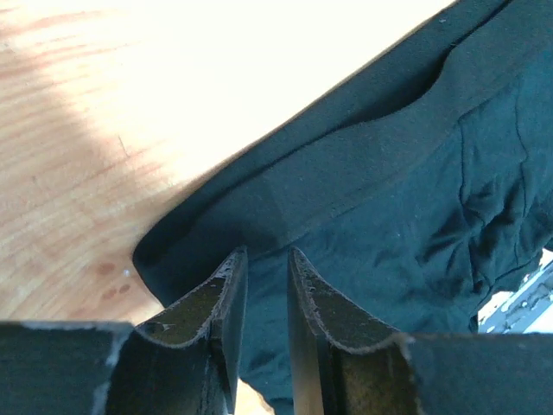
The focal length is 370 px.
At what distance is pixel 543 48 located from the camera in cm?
18.8

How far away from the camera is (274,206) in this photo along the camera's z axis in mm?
143

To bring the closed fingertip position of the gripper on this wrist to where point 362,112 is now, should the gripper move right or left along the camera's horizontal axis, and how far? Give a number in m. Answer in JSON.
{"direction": "right", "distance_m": 0.039}

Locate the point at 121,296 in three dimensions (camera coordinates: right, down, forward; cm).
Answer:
(-5.6, 3.2, 13.2)

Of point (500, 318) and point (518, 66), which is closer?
point (518, 66)

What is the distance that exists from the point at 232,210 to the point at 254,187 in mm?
12

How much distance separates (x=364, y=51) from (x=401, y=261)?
0.371ft

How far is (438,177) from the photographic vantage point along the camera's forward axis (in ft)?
0.64

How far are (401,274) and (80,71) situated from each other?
18.0 centimetres

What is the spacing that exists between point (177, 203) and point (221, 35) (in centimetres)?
5.5

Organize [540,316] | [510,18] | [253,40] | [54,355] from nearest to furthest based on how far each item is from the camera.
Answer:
1. [54,355]
2. [253,40]
3. [510,18]
4. [540,316]

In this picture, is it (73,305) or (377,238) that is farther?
(377,238)

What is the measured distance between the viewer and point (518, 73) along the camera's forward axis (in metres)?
0.19

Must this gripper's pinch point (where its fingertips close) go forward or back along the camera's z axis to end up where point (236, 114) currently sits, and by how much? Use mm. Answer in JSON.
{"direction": "back", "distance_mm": 24}

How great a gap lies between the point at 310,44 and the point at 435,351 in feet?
0.38

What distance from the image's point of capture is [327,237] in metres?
0.17

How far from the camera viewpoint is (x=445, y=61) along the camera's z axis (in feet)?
0.53

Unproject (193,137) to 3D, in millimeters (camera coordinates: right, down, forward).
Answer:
(-27, -23, 120)

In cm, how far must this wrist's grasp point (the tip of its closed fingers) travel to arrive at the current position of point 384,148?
6.7

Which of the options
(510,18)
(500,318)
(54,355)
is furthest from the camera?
(500,318)

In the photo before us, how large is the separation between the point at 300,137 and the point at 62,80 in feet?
0.26

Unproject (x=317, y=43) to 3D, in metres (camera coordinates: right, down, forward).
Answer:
(0.014, -0.057, 0.130)

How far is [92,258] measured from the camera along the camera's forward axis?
0.12m

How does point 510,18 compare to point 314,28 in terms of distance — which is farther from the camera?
point 510,18

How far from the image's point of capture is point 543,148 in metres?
0.23

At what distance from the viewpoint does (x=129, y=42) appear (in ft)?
0.32

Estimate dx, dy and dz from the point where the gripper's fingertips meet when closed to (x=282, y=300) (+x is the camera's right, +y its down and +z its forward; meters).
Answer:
(0.007, 0.024, 0.021)
